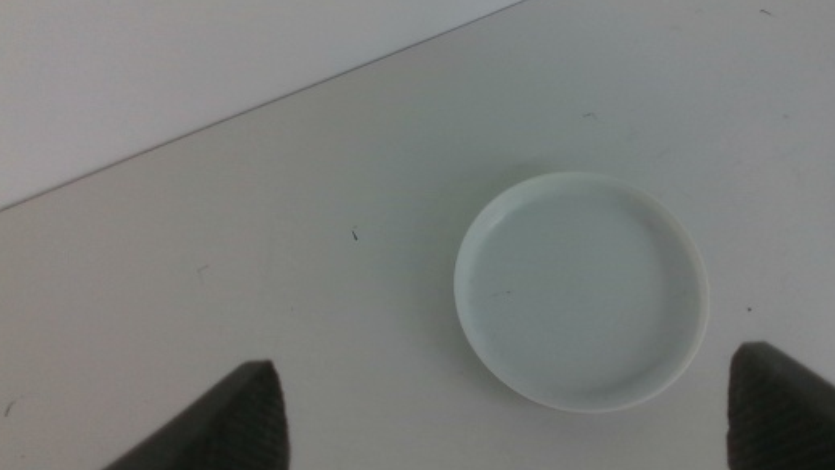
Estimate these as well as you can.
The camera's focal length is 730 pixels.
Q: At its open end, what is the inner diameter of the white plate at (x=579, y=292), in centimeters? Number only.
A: 18.5
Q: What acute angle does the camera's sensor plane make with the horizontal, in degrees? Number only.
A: 29
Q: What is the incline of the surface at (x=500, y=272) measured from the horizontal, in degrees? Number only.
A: 1
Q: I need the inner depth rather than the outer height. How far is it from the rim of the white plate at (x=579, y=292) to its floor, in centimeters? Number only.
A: 1.5
